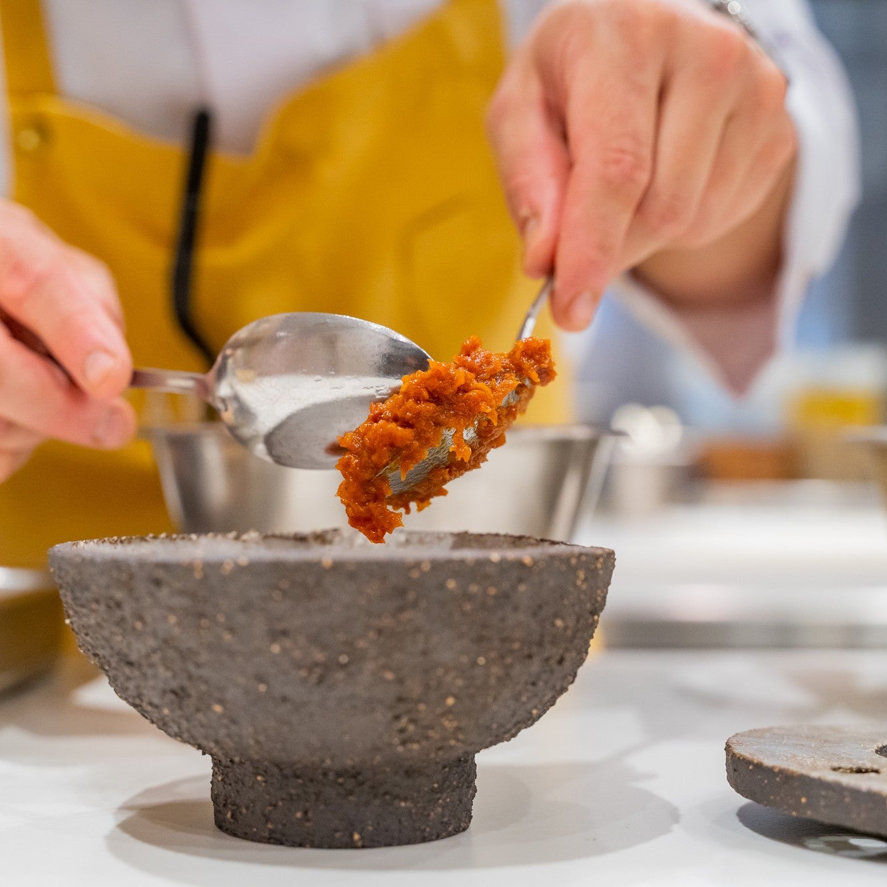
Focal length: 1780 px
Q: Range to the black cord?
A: Looking through the camera, the black cord is about 28.0in away.
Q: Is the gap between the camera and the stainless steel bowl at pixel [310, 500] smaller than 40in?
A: yes
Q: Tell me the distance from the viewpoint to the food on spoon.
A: The distance from the camera to the food on spoon comes out to 18.2in.
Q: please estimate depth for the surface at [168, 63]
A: The camera sees the surface at [168, 63] at a depth of 28.8in.
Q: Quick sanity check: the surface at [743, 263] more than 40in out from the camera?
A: no
